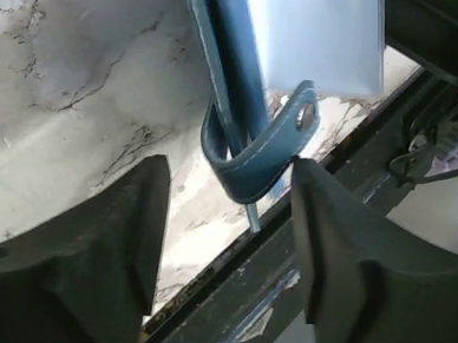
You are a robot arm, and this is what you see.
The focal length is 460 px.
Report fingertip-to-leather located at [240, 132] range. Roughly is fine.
16 mm
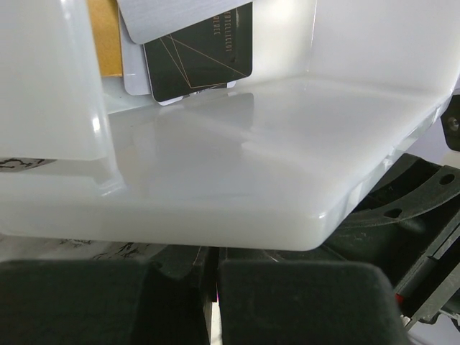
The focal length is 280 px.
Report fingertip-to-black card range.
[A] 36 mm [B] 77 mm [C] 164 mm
[B] 77 mm
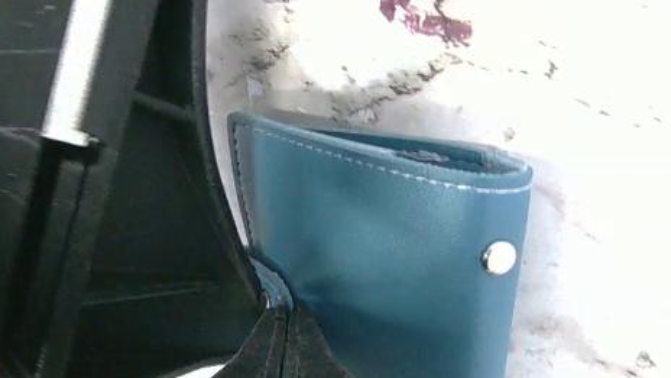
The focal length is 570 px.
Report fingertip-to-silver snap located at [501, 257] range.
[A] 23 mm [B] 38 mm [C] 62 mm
[C] 62 mm
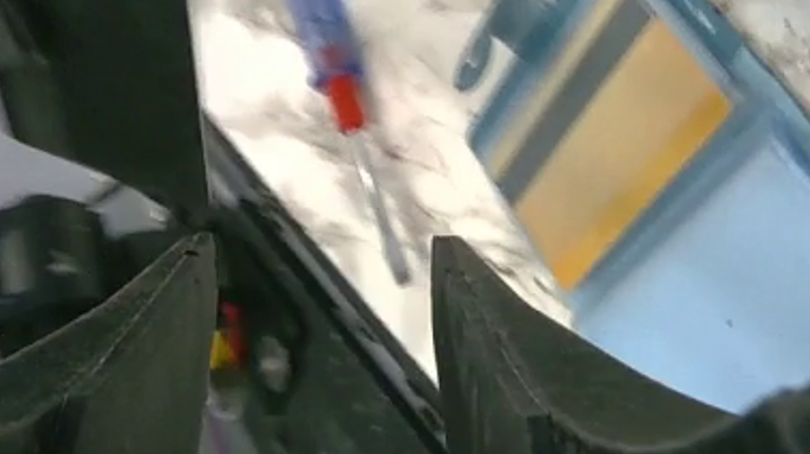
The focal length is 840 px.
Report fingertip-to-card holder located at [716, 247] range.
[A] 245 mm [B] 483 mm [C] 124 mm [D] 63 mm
[C] 124 mm
